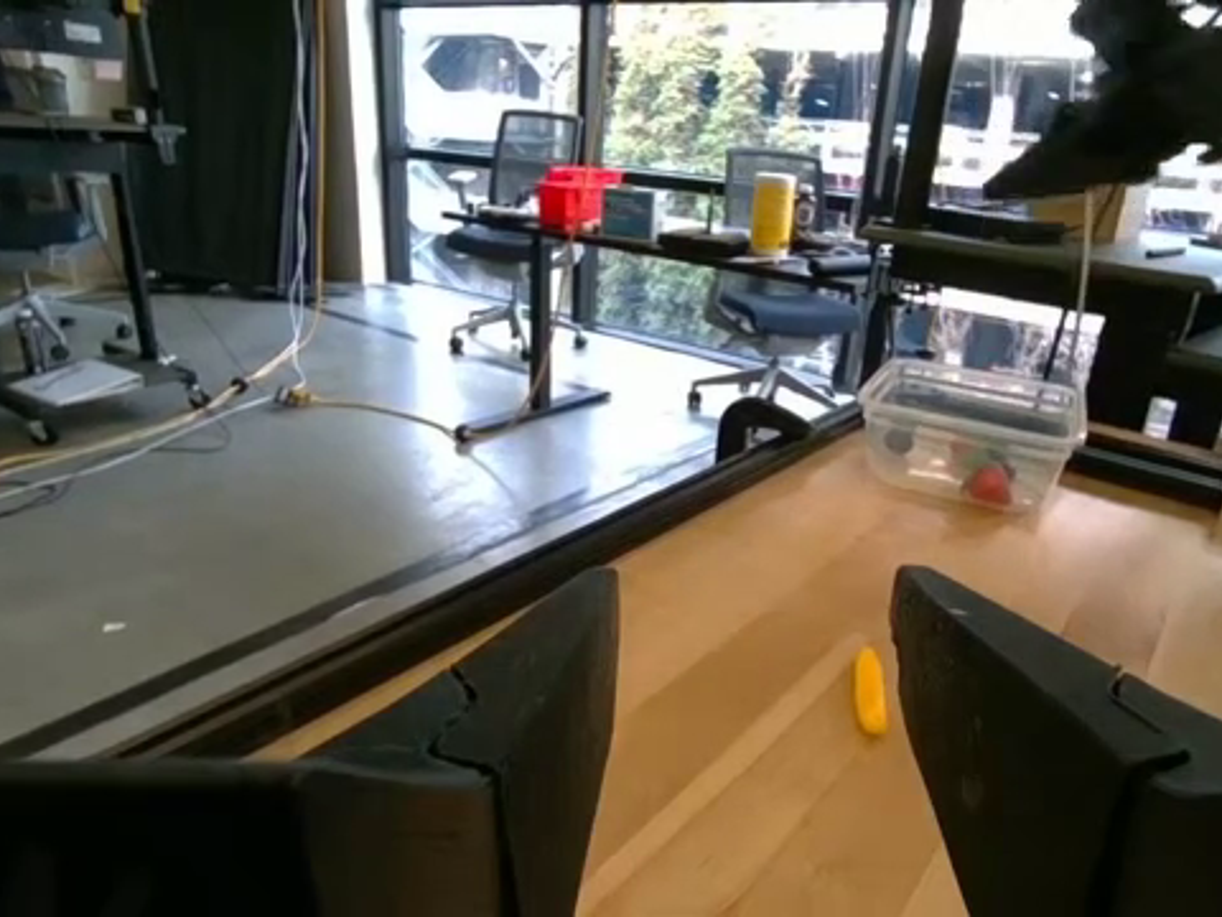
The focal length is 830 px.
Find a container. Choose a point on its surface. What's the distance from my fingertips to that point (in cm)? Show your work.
Where the fingertips would meet: at (761, 611), depth ≈ 11.0 cm
Container: at (973, 434), depth ≈ 60.4 cm
Ahead = object depth − fingertip depth = 60.4 − 11.0 = 49.4 cm
Right of the fingertips ≈ 20.2 cm
Down from the fingertips ≈ -4.4 cm
Total distance = √(ahead² + right² + down²) = √(49.4² + 20.2² + (-4.4)²) = 53.6 cm
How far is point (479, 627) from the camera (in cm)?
42.9
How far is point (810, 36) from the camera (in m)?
3.352
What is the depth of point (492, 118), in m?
4.329
